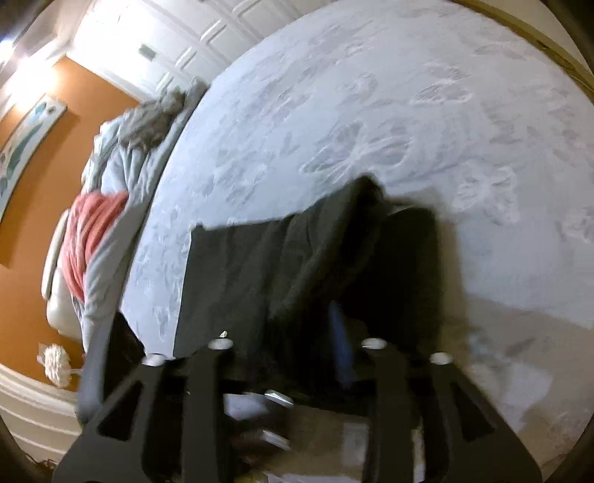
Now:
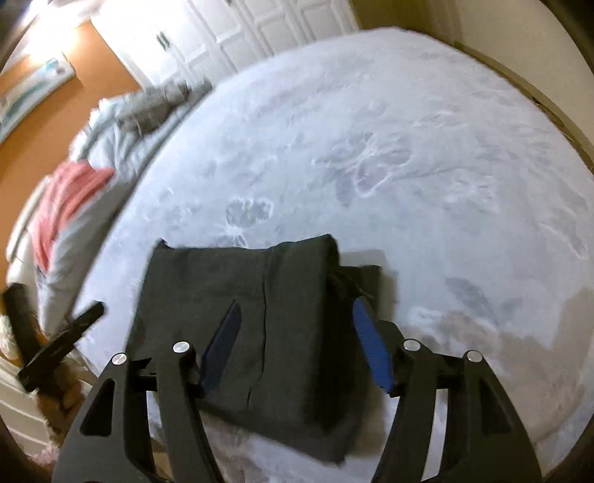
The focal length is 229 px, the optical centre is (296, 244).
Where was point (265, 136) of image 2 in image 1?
[255, 141]
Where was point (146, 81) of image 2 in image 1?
[144, 94]
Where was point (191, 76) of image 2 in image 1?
[186, 79]
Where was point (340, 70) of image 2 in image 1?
[325, 46]
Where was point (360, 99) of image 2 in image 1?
[347, 79]
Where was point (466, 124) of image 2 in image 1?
[472, 94]
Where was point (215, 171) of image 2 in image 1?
[214, 187]
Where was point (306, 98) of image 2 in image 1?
[292, 87]
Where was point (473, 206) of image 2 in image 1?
[485, 214]
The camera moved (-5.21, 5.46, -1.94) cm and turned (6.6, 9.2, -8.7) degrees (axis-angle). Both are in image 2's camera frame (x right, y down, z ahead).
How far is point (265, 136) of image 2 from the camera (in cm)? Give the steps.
In image 1: (255, 141)
Lens distortion: too large to triangulate
Estimated depth ≈ 42.3 cm
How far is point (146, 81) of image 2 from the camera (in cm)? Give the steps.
In image 1: (144, 94)
Lens distortion: too large to triangulate
Estimated depth ≈ 168.5 cm
